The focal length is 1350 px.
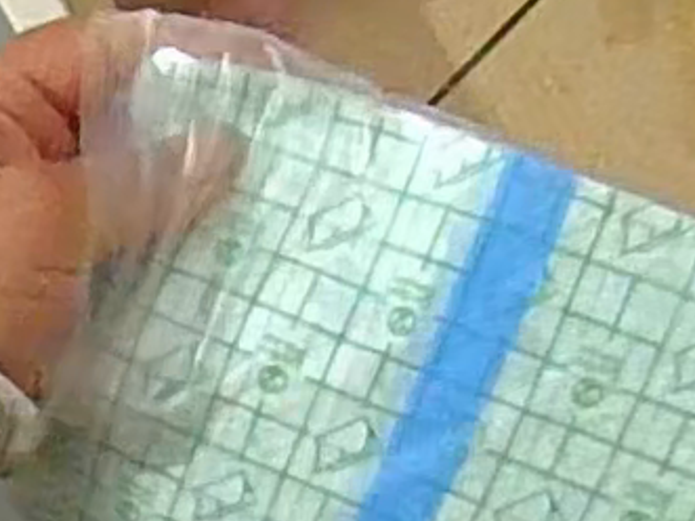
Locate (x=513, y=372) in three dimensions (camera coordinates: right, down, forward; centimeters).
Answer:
(3.3, 2.3, 28.1)

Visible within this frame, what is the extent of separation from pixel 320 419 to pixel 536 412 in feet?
0.145

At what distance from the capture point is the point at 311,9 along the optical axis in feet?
1.685

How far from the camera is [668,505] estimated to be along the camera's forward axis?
0.935 ft

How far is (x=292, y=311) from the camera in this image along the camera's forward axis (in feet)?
0.935

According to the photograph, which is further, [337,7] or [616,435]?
[337,7]

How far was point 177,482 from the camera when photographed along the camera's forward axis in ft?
0.962

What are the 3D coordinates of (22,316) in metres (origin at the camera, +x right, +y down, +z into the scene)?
(-0.064, 0.011, 0.262)

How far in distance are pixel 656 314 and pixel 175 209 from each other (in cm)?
10.0

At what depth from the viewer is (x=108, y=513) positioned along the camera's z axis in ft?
0.983

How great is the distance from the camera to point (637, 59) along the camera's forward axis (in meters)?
0.525

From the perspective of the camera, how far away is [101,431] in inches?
11.54

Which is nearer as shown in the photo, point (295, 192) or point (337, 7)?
point (295, 192)

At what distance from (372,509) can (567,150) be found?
26.3cm

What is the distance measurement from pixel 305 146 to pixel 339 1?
0.236 metres

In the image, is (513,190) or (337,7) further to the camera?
(337,7)

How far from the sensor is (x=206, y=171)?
288 mm

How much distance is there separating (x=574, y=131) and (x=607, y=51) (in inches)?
1.29

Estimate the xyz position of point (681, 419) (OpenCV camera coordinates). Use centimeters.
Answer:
(6.6, 3.2, 28.1)

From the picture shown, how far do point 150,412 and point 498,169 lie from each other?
0.089 m

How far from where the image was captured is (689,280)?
280mm
